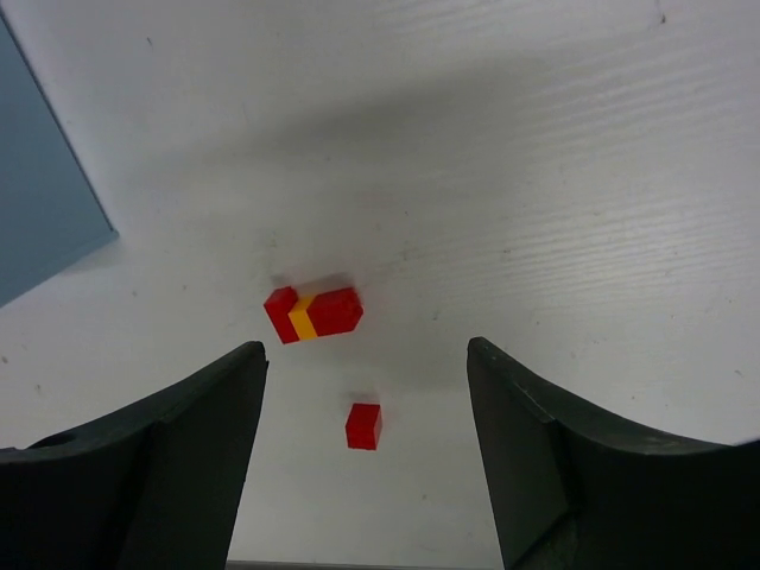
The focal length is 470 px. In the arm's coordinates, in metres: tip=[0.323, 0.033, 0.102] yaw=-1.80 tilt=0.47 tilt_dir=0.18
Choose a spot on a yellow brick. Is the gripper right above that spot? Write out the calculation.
Yellow brick: pixel (299, 317)
Where the gripper would land: (405, 257)
Offset right in the picture ≈ -0.049 m
Offset up in the picture ≈ -0.029 m
Picture right, in the arm's axes = (cos(yaw), sin(yaw)) = (cos(-1.80), sin(-1.80)) = (-0.227, -0.974)
Picture up, in the arm's axes = (-sin(yaw), cos(yaw)) = (0.974, -0.227)
Move = offset right · picture right + offset up · picture up = -0.049 · (-0.227, -0.974) + (-0.029) · (0.974, -0.227) = (-0.017, 0.054) m
Goal = tip + move = (0.323, 0.033) + (-0.017, 0.054) = (0.306, 0.087) m
Length of the move = √((-0.017)² + 0.054²) = 0.057 m
Lined up (within 0.02 m)? 0.057 ≥ 0.02, so no
